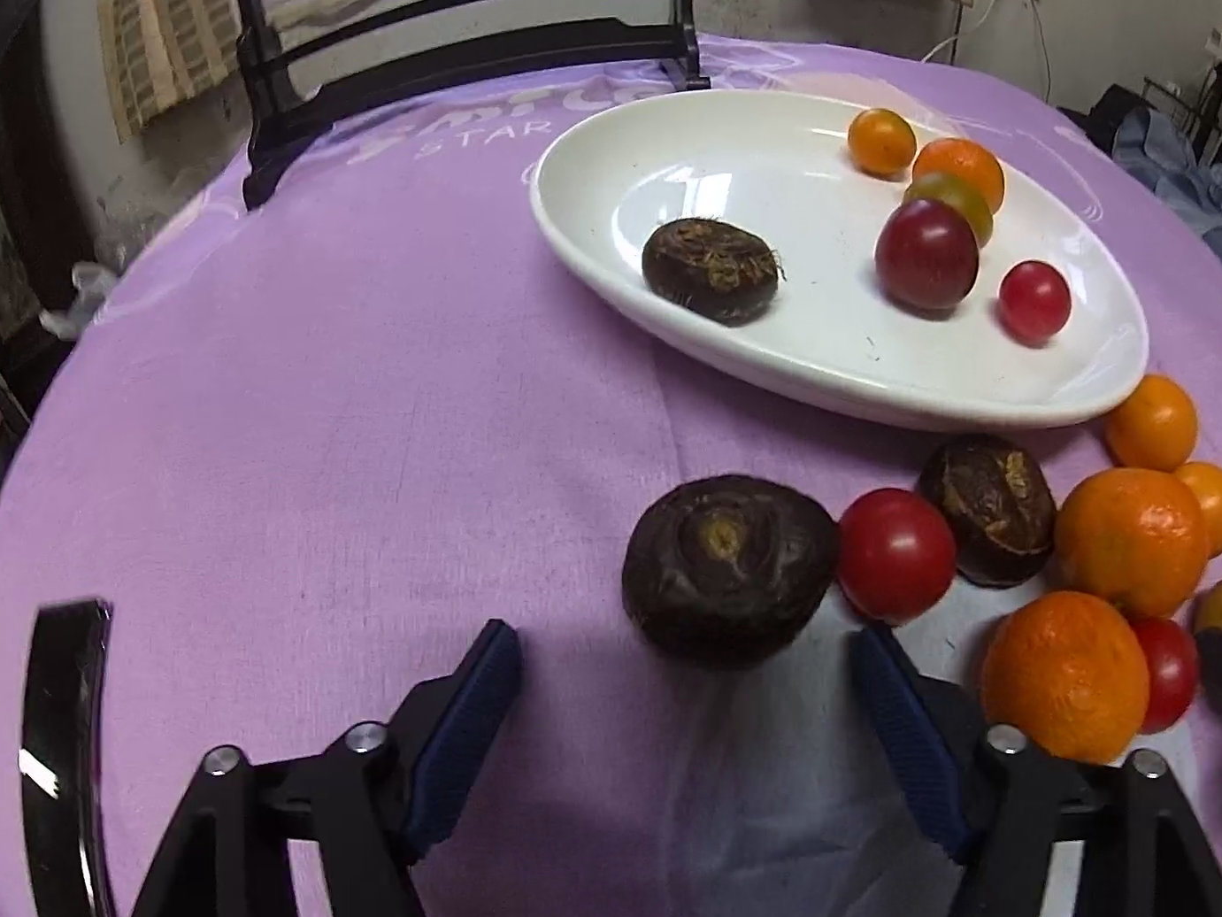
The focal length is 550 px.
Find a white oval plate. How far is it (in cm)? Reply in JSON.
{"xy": [759, 161], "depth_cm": 24.0}
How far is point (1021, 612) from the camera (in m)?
0.101
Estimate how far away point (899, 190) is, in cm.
23.9
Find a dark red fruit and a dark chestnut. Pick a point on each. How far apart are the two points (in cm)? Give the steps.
Dark red fruit: at (926, 253), depth ≈ 15.5 cm
Dark chestnut: at (729, 565), depth ≈ 10.9 cm
Gap across the image ≈ 11.7 cm
Depth gap = 15.5 − 10.9 = 4.6 cm
Straight-line distance = √(gap across the image² + depth gap²) = √(11.7² + 4.6²) = 12.6 cm
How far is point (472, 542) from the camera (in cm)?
13.1
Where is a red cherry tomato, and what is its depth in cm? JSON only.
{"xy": [896, 541], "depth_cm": 11.0}
